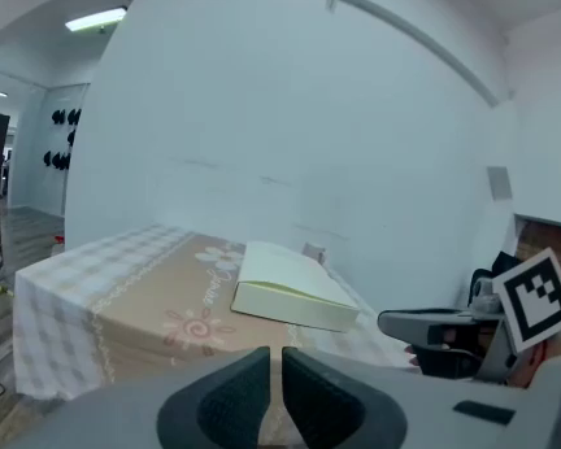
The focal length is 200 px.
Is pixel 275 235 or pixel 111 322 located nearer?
pixel 111 322

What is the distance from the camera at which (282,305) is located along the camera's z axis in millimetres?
316

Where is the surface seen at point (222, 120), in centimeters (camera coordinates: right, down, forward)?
(-22.5, -42.7, 74.1)

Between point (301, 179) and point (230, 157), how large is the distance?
29.9 cm

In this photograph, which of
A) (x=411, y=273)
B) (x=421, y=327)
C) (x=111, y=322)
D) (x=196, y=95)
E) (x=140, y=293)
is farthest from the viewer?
(x=411, y=273)

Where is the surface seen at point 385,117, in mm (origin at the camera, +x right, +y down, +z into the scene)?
(469, -495, 801)

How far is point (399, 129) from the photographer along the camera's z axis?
2.670ft

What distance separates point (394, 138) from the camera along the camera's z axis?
2.680 feet

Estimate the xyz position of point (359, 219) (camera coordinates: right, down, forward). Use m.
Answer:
(0.348, -0.026, 0.847)

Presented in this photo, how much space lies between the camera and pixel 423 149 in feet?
2.746

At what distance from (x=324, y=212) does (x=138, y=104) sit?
0.940 metres

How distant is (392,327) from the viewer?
18.2 centimetres

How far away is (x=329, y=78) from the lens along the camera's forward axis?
75.9 cm

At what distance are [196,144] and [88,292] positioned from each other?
0.675m

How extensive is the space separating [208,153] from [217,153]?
37 mm

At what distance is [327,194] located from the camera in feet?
2.688

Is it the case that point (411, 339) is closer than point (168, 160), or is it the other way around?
point (411, 339)

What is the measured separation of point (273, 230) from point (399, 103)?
0.844 m

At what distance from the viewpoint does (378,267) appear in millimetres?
888

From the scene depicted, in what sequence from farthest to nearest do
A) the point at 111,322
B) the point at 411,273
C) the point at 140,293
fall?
the point at 411,273, the point at 140,293, the point at 111,322

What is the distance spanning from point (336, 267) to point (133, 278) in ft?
2.570

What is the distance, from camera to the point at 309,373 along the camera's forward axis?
0.235 feet

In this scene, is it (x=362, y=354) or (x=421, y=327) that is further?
(x=362, y=354)
